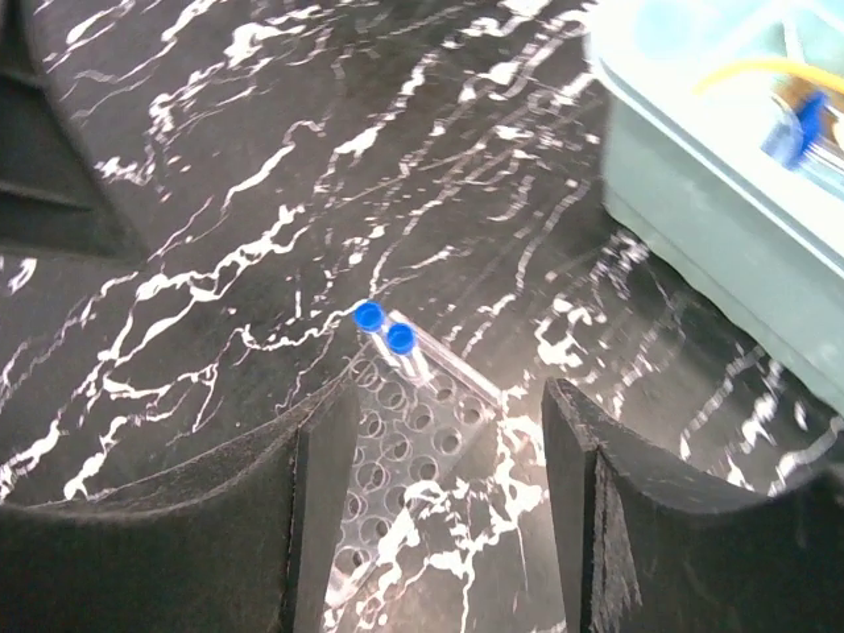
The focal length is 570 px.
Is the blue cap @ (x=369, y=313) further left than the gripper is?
yes

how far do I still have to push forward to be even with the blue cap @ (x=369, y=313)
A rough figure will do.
9 cm

